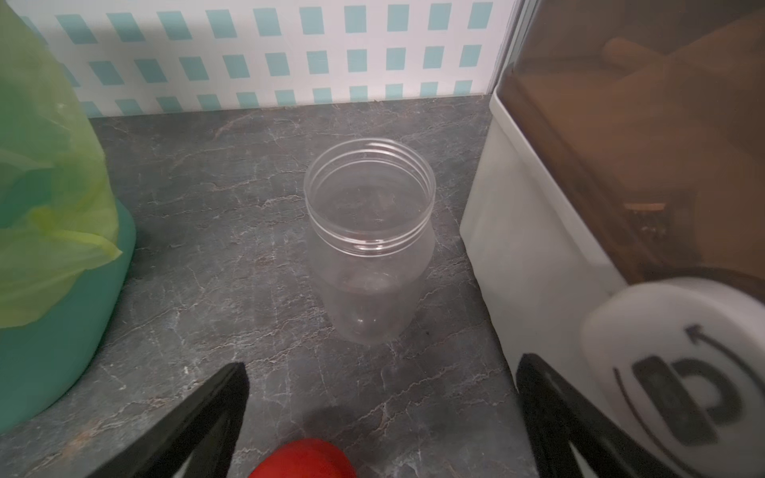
Relative to my gripper, is the green plastic bag located at x=59, y=226 on the left or the right?
My answer: left.
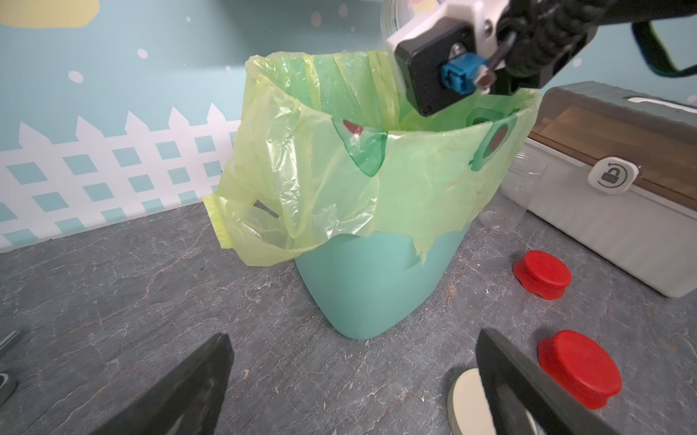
Relative to my gripper, is the red lid located at x=574, y=360 on the left or the right?
My answer: right.
